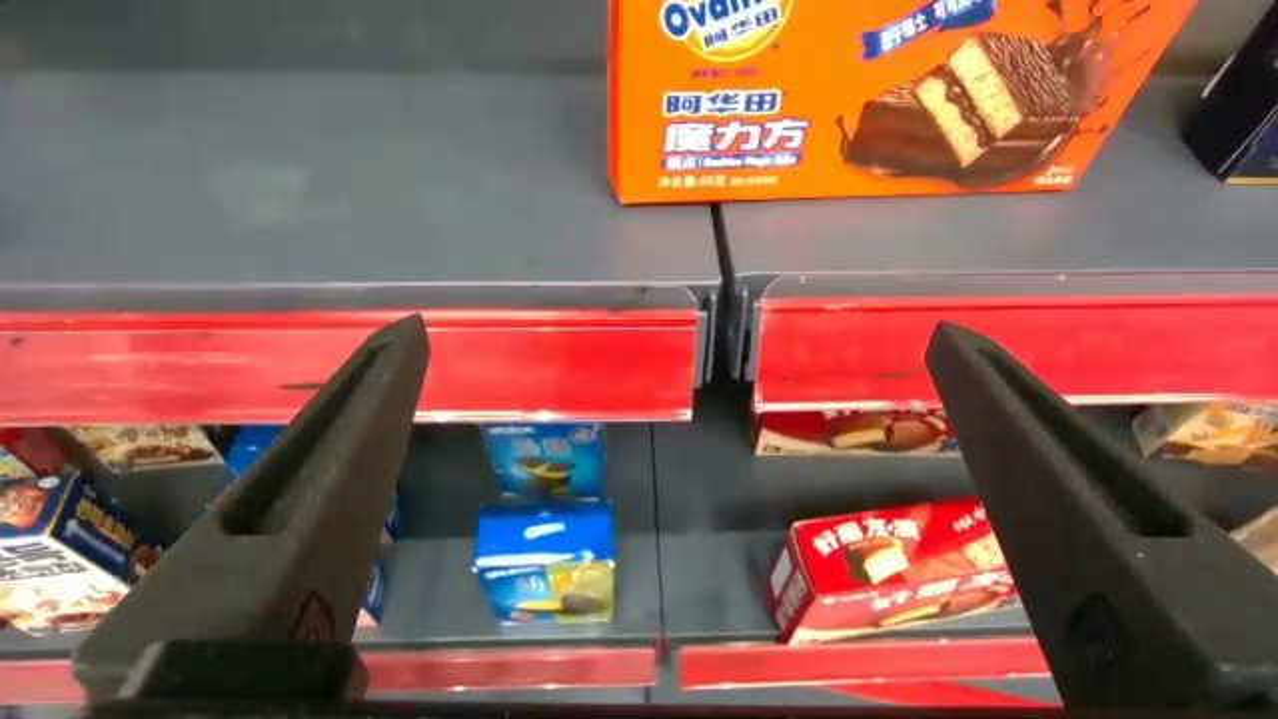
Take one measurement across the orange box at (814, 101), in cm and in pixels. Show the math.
Real size ≈ 17.3 cm
Opposite edges: (610, 101), (1129, 101)
Apparent size = 1129 − 610 = 519 px
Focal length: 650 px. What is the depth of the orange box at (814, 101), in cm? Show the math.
Distance from the camera = focal length × real size / apparent size = 650 × 17.3 / 519 = 21.7 cm
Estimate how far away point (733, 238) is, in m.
0.228
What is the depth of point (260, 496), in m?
0.081
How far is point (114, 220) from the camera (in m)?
0.234
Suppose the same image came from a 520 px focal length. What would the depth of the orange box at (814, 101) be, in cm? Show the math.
Distance from the camera = focal length × real size / apparent size = 520 × 17.3 / 519 = 17.3 cm
